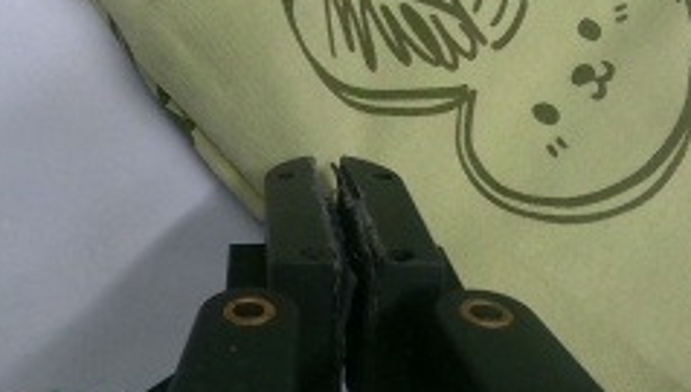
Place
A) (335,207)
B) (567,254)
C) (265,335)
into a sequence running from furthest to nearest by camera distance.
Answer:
(567,254) > (335,207) > (265,335)

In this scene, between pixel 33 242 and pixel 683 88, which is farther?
pixel 683 88

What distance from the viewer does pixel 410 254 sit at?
78 mm

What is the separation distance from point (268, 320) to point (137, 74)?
7.0 cm

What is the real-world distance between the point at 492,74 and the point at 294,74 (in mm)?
40

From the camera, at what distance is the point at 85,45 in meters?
0.118

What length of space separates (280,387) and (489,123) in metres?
0.081

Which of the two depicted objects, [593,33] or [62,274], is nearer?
[62,274]

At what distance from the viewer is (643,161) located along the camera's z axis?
0.130 metres

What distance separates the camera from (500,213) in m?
0.121

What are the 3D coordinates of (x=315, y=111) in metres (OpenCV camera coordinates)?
(-0.006, -0.015, 0.112)

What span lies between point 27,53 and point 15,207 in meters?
0.032

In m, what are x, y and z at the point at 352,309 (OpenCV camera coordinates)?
(0.001, 0.015, 0.083)

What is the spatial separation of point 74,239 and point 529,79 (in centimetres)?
9.4

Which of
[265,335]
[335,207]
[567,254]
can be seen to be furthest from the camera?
[567,254]

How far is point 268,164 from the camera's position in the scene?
0.364 feet

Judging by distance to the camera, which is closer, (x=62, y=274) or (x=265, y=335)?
(x=265, y=335)

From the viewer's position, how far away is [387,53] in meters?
0.122

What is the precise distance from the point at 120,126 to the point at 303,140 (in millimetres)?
36

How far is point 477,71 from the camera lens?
128 millimetres

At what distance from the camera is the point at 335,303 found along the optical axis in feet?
0.258

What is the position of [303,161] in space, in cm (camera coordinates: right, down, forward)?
(-0.7, -0.5, 9.6)

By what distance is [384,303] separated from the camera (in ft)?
0.254
